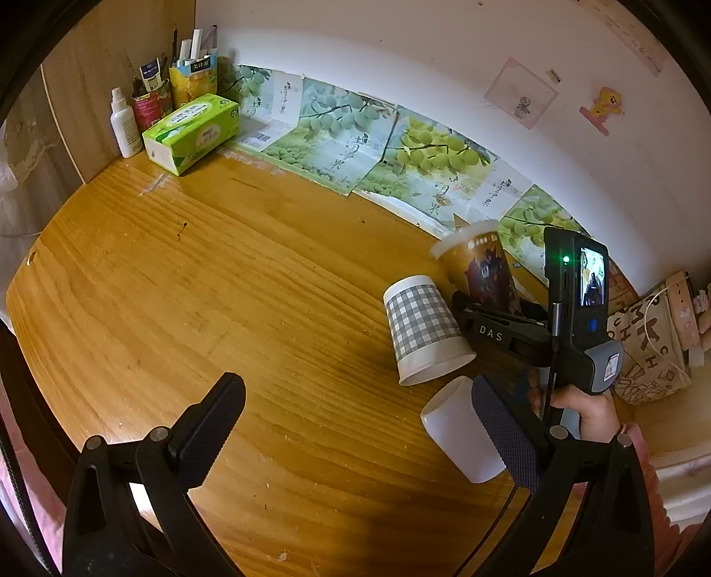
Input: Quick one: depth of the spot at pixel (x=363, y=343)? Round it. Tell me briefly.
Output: That's 26 centimetres.
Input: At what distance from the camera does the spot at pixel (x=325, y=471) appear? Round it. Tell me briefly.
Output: Depth: 20 centimetres.
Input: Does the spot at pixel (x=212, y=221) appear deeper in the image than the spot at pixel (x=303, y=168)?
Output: No.
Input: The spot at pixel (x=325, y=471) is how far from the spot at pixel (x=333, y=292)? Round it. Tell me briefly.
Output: Looks like 17 centimetres.
